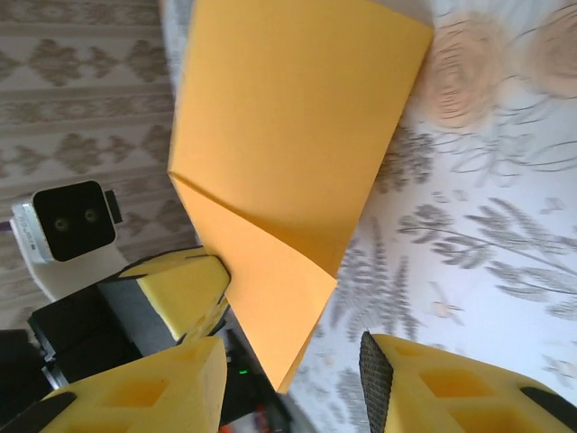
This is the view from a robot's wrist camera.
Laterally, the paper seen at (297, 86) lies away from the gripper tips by 2 mm right.
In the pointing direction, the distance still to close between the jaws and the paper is 80 mm.
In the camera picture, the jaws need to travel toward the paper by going up.
